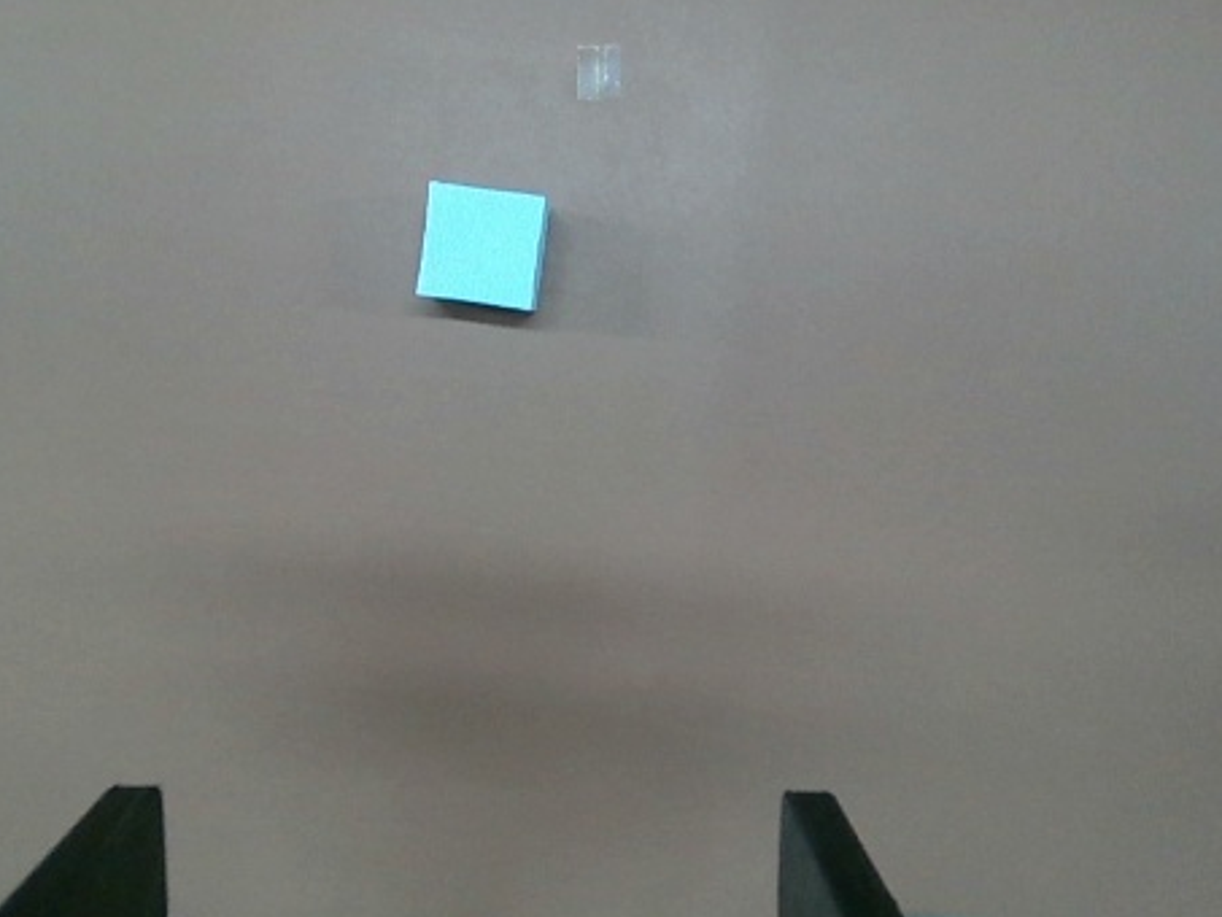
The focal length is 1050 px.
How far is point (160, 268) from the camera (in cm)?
60.8
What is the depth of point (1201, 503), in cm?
60.3
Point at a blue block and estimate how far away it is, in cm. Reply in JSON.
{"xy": [484, 249], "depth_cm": 56.1}
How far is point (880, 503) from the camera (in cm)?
60.9
